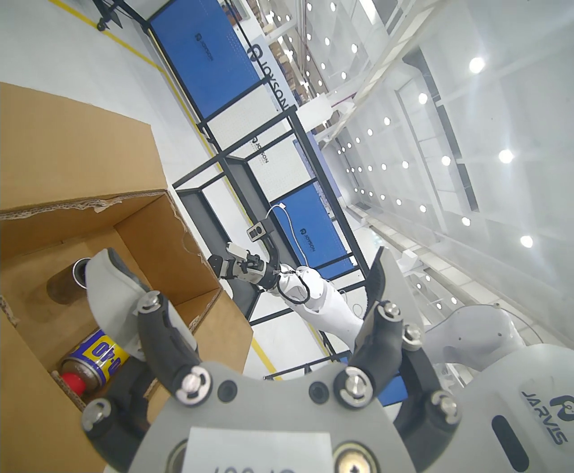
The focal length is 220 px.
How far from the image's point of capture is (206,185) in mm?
1287

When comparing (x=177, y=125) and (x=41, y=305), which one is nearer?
(x=41, y=305)

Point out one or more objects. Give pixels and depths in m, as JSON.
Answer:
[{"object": "box", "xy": [67, 147], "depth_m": 0.236}, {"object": "can", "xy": [92, 359], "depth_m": 0.267}, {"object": "cylinder", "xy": [67, 281], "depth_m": 0.277}]

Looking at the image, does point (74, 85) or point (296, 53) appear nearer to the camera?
point (74, 85)

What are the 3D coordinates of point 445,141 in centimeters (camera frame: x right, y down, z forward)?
(274.2, -159.6, 330.0)

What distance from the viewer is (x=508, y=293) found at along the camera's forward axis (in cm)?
333.1

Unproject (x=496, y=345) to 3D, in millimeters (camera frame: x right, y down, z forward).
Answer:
(414, 195, 367)

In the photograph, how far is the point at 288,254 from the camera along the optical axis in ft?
4.089

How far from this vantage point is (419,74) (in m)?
3.055

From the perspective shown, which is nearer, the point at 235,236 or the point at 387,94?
the point at 235,236

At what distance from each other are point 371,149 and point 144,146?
591.3 centimetres

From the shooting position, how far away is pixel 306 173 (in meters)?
2.994

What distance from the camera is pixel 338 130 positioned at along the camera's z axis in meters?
5.415

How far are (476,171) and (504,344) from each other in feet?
12.378

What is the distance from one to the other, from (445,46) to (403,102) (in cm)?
126.4

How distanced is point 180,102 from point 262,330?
304.9 centimetres

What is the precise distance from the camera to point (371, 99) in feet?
14.151

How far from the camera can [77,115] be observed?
251mm
